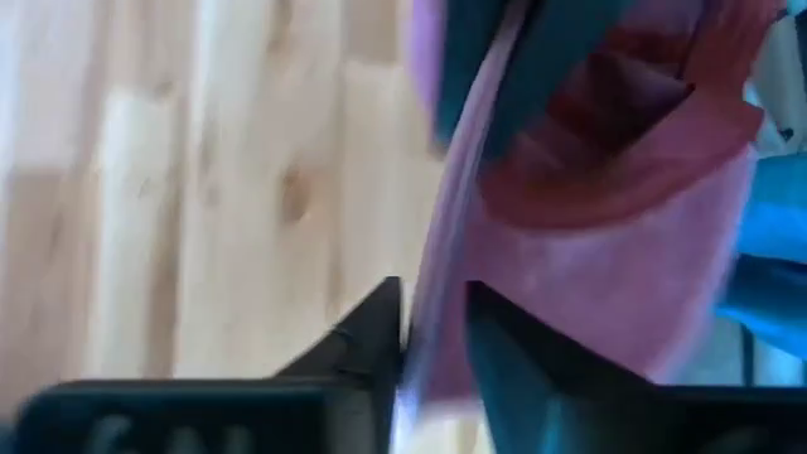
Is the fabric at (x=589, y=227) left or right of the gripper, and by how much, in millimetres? For the fabric at (x=589, y=227): 50 mm right.
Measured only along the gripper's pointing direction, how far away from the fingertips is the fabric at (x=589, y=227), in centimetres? 3.1 cm ahead.
